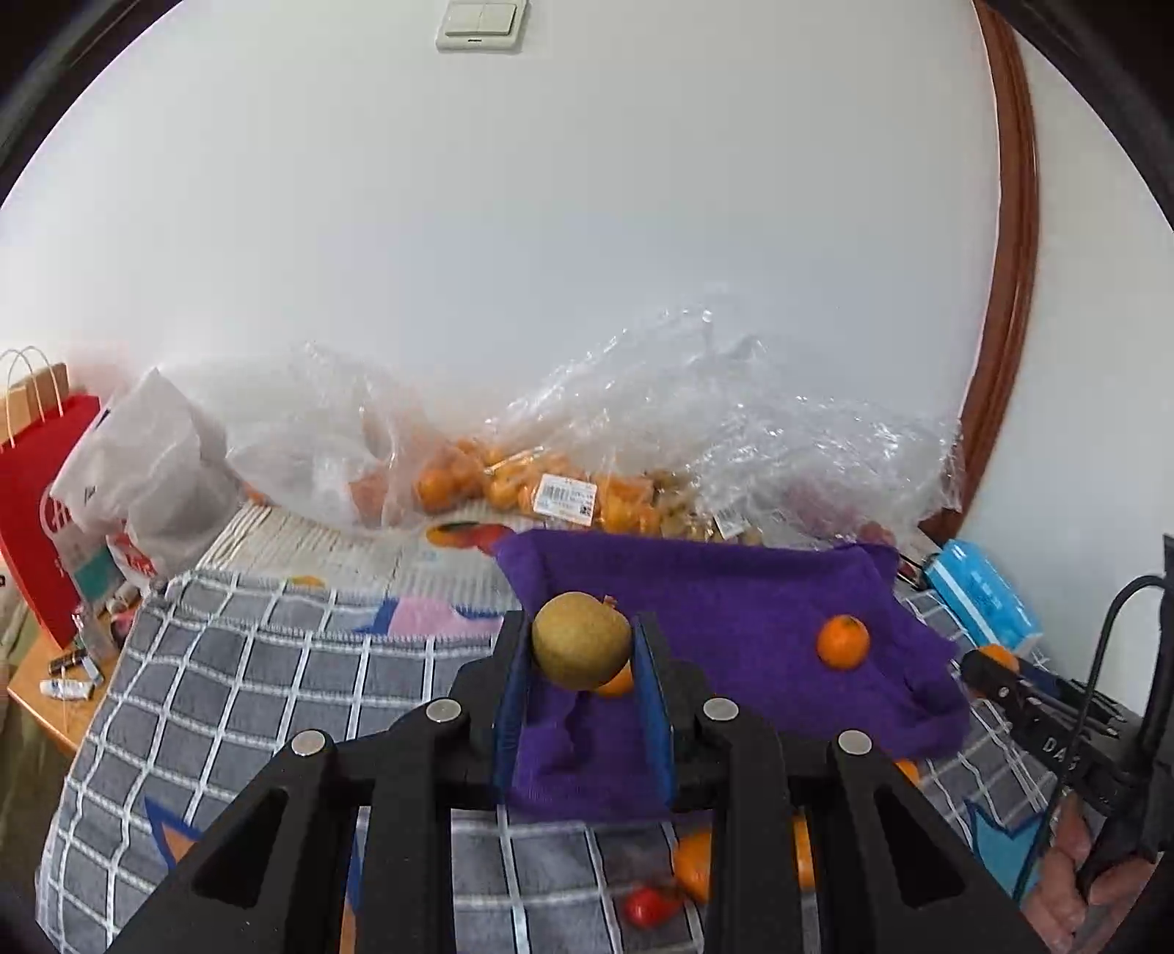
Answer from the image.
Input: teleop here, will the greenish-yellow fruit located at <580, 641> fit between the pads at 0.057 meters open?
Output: Yes
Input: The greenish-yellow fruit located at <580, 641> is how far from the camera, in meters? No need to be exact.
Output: 0.11 meters
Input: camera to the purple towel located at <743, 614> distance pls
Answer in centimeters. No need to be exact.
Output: 34 centimeters
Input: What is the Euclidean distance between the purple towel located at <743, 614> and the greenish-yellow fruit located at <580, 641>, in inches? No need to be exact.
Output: 11 inches
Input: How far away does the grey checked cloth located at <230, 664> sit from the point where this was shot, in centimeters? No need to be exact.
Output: 21 centimeters
